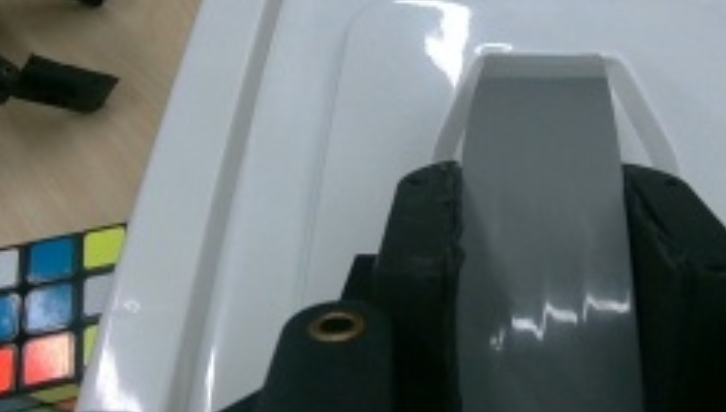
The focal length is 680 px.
more distant of the spot at pixel (429, 379) / the cube at pixel (38, 320): the cube at pixel (38, 320)
depth of the spot at pixel (342, 376): 2.6 in
farther target (the spot at pixel (35, 51), the spot at pixel (525, 345)): the spot at pixel (35, 51)
Euclidean distance the cube at pixel (38, 320) to the spot at pixel (528, 292): 8.5 in
